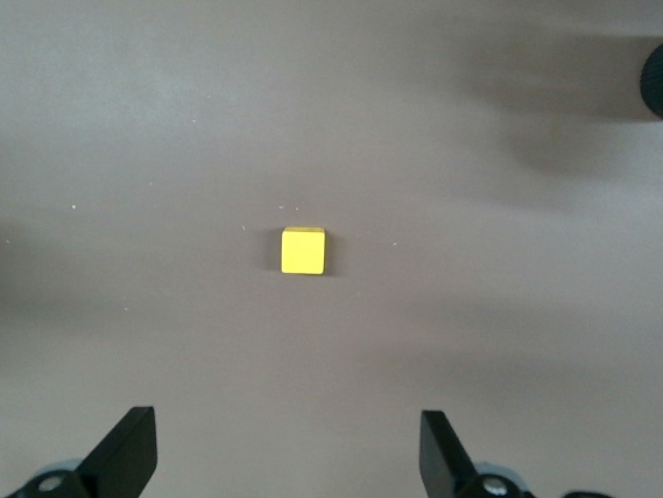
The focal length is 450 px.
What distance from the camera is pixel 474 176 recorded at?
56.7cm

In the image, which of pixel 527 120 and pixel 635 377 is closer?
pixel 527 120

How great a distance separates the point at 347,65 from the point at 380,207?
0.574ft

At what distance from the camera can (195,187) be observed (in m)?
0.57

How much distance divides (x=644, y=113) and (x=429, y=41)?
27.7cm

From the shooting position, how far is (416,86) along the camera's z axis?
1.806 ft

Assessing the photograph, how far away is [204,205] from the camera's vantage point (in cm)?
57.5

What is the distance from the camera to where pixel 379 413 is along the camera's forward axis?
0.62m

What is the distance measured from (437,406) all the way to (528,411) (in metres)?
0.12

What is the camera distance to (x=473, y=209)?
1.881 ft

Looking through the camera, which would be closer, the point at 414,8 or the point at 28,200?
the point at 414,8

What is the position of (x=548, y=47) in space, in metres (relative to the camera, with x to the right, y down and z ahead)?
(0.258, -0.240, 0.543)

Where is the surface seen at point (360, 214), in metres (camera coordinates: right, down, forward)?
(0.037, -0.044, 0.575)

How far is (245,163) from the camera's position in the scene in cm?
56.6

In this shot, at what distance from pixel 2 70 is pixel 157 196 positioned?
0.24 metres

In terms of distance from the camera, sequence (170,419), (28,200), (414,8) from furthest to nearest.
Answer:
(170,419), (28,200), (414,8)

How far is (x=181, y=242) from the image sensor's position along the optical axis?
1.909 ft

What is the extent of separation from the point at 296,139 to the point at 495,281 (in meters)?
0.31

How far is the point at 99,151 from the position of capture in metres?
0.56

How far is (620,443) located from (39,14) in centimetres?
94.0

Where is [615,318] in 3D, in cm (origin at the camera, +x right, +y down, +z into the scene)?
(37.4, 9.2, 59.5)

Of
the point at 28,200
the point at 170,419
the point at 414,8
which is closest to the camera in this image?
the point at 414,8

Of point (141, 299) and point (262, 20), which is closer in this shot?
point (262, 20)
